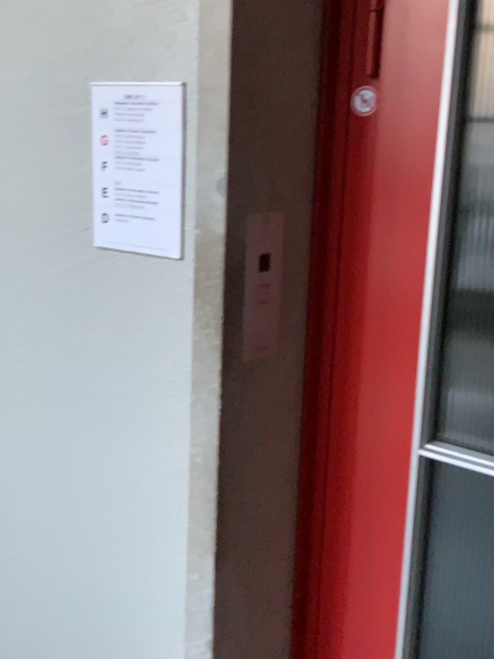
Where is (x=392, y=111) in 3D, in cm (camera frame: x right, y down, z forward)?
(26, -39, 134)

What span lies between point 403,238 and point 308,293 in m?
0.21

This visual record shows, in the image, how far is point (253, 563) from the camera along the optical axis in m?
1.49

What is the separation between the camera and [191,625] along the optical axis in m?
1.45

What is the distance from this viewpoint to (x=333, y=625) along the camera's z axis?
5.38 feet

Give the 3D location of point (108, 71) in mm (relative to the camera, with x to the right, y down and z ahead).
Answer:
(-252, -469, 1368)

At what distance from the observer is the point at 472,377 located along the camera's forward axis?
380cm

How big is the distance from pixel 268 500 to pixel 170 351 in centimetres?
34

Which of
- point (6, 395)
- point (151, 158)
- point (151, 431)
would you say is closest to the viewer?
point (151, 158)

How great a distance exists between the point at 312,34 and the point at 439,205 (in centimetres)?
37

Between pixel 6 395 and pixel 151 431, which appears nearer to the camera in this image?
pixel 151 431

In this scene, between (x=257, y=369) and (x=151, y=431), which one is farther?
(x=151, y=431)

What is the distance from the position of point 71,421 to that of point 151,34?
79cm

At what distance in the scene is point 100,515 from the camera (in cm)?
161

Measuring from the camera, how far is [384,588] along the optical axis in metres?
1.54

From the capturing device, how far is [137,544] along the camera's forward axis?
1.56 meters

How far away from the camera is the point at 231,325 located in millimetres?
1314

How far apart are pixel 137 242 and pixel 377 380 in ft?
1.70

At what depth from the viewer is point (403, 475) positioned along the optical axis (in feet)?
4.84

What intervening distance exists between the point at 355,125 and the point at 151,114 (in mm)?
366

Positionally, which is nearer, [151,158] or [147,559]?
[151,158]

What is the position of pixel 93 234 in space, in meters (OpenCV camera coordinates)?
(-0.29, -0.18, 1.46)

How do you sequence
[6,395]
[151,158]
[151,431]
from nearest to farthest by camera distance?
[151,158] < [151,431] < [6,395]
